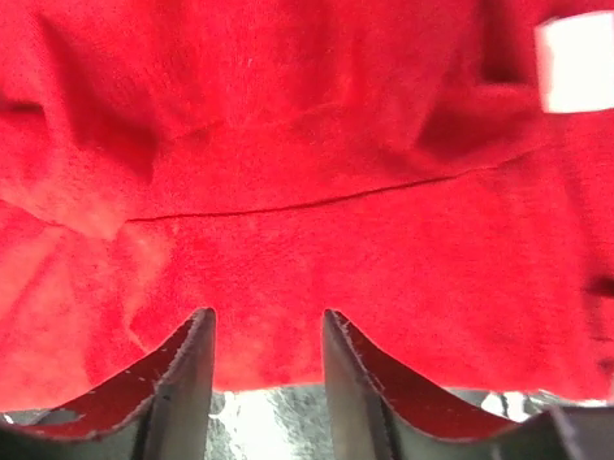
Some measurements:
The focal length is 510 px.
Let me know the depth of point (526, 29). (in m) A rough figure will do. 0.16 m
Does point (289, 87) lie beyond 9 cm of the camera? yes
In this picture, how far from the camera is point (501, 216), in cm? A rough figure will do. 18 cm
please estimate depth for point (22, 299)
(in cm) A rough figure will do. 22 cm
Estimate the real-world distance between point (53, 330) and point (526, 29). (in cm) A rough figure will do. 22 cm
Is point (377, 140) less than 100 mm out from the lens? no
